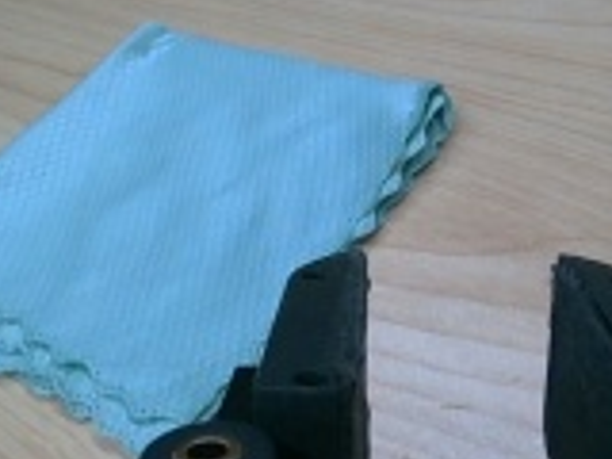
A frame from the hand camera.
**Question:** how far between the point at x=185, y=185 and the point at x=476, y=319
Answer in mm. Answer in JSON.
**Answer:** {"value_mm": 101}

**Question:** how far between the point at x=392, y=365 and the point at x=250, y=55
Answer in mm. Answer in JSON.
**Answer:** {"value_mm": 132}

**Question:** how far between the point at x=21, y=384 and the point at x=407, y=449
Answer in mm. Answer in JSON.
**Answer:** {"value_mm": 100}

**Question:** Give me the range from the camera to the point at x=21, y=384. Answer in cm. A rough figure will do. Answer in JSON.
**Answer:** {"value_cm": 21}

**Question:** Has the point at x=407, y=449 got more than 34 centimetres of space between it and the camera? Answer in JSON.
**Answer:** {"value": false}

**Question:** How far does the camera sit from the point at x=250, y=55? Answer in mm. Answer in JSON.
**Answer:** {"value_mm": 277}

